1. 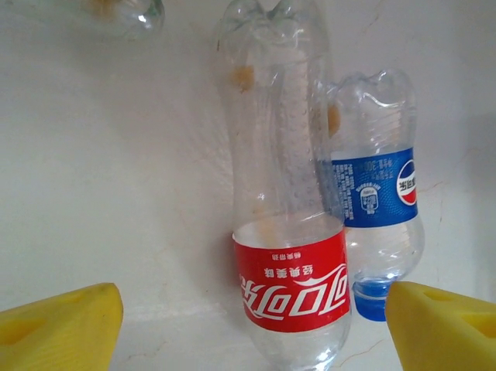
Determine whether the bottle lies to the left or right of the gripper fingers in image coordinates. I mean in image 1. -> Right.
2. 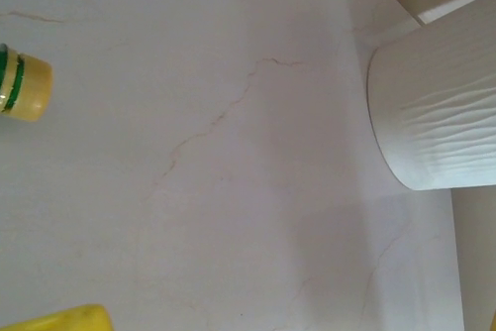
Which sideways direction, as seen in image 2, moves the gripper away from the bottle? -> Right.
